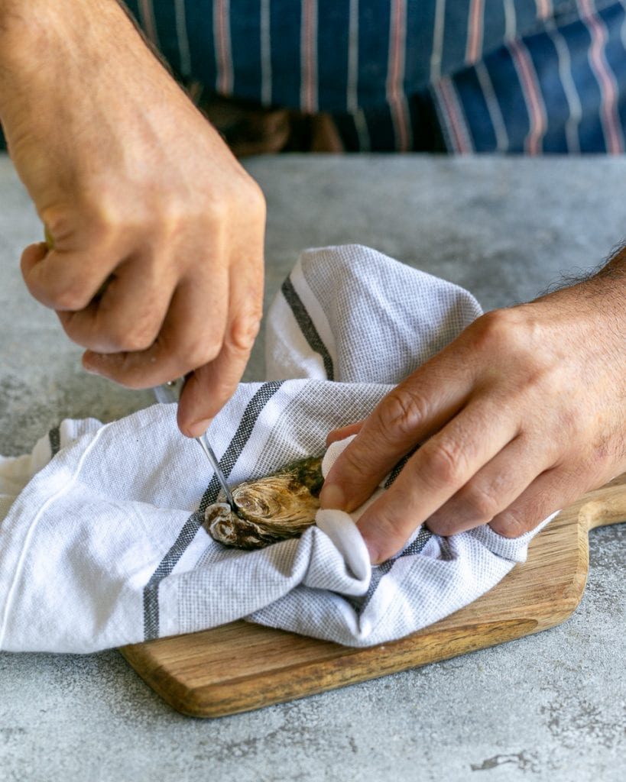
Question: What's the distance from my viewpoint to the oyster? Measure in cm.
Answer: 70.6 centimetres

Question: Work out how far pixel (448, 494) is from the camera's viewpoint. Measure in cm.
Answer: 67.4 centimetres

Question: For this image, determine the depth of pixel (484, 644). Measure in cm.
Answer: 68.0 centimetres

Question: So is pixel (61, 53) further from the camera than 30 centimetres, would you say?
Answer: yes

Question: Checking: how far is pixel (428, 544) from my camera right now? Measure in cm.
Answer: 69.5 centimetres

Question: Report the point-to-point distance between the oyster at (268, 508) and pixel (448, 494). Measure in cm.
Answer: 9.2 centimetres

